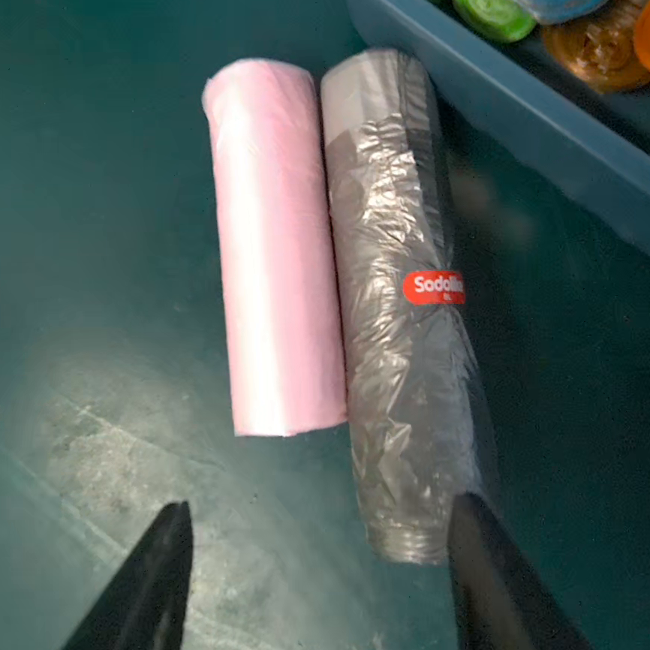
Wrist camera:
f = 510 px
The span of the pink roll seen at column 275, row 260 from edge to edge is 4.1 centimeters.
At its longest, the pink roll seen at column 275, row 260 measures roughly 12.8 centimeters.
The distance of the grey roll seen at column 406, row 305 from the pink roll seen at column 275, row 260 is about 4.7 centimeters.
Along the camera's viewing axis, the pink roll seen at column 275, row 260 is 17.7 centimeters out.
